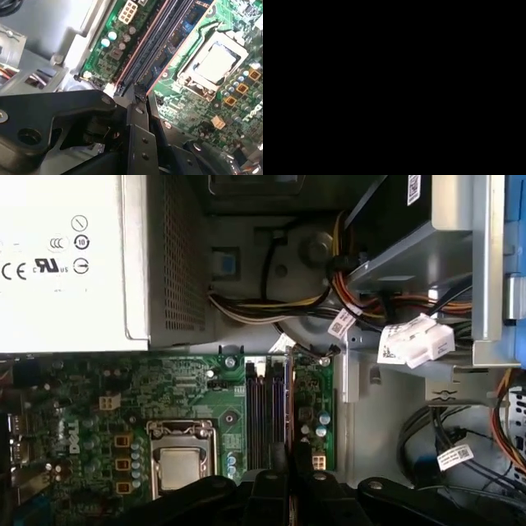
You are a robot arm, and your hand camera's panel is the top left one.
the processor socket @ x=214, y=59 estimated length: 6.6 centimetres
